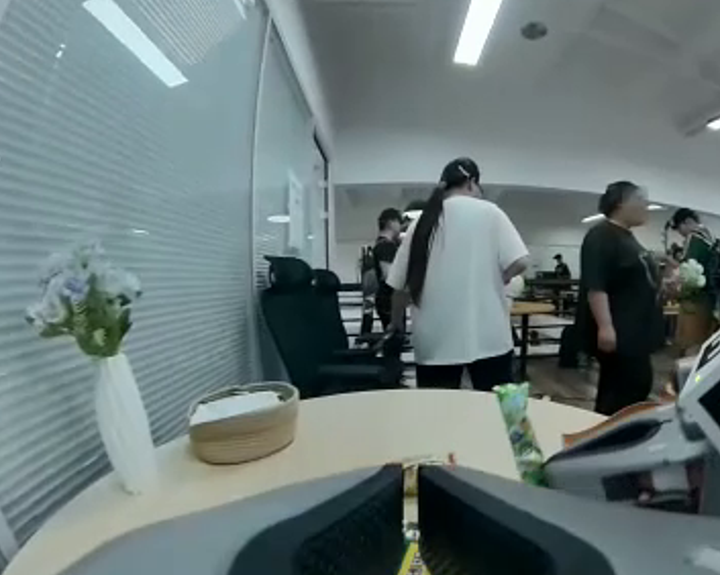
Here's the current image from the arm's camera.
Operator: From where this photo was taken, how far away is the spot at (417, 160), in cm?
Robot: roughly 326.6 centimetres
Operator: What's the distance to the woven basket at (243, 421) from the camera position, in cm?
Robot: roughly 46.7 centimetres
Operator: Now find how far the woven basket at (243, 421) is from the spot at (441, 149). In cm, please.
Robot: roughly 342.7 centimetres
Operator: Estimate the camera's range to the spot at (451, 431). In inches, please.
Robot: roughly 20.8 inches
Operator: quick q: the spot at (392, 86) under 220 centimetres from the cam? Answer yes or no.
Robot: no
